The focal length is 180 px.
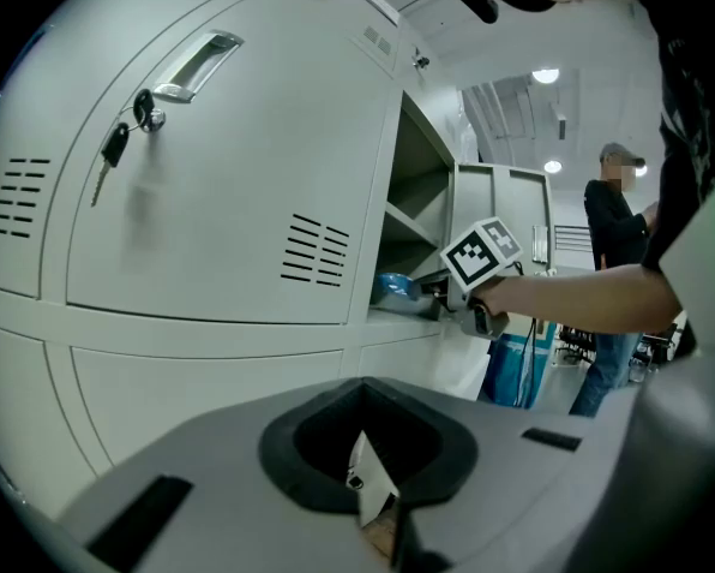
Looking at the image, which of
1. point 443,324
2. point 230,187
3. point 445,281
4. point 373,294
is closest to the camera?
point 230,187

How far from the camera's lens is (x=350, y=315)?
0.21 metres

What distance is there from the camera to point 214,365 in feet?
0.39

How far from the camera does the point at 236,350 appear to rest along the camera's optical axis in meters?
0.13

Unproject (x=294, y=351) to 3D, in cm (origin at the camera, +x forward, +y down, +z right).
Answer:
(16.6, 6.3, -6.2)

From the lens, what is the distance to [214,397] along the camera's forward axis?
116 mm

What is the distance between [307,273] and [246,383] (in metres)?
0.12

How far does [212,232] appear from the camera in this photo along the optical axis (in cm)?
11.2

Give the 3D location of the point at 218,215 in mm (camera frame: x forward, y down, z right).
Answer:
(113, -54, -104)

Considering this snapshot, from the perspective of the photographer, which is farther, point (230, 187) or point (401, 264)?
point (401, 264)

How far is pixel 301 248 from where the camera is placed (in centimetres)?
16.2

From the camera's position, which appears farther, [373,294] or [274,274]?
[373,294]

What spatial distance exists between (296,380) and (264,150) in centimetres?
21.9

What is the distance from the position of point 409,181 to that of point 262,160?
55.8 cm

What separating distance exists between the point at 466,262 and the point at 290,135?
0.785 ft

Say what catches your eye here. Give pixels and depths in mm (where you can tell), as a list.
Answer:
- packet (397, 287): 353 mm
- person (611, 213)

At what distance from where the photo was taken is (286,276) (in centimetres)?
15.5

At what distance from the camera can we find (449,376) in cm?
42.9
